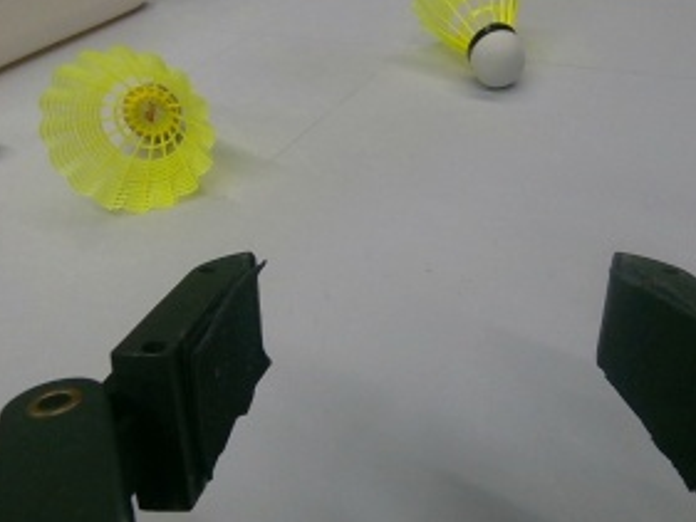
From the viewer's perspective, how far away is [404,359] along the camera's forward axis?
15.5 centimetres

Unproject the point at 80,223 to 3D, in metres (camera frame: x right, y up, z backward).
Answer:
(-0.111, 0.015, -0.234)

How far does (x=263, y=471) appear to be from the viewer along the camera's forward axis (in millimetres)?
136

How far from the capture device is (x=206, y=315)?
7.9 cm

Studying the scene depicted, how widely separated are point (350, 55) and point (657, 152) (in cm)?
19.0

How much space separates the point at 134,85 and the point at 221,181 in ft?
0.19

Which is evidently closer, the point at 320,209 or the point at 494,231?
the point at 494,231

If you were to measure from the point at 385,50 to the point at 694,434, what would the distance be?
298 millimetres

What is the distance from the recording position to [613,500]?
0.12 m

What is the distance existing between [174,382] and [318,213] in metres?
0.15

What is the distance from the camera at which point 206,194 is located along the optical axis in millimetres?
237

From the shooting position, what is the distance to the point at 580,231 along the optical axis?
0.604 ft

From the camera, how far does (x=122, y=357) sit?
0.226ft

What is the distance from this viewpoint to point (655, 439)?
8.2 centimetres

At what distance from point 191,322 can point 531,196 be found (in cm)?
16.0

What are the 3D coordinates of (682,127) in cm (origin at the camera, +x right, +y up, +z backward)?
(14.5, 5.8, -22.3)

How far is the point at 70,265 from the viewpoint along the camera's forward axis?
21.3 centimetres

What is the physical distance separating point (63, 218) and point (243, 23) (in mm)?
229

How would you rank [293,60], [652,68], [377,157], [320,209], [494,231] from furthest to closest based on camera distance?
[293,60]
[652,68]
[377,157]
[320,209]
[494,231]

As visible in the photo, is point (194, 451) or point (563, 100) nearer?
point (194, 451)

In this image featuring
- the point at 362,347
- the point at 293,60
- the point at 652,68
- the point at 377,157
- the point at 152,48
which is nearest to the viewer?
the point at 362,347

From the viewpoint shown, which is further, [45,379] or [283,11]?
[283,11]

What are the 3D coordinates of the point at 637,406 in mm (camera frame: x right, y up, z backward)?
(49, -25, -87)
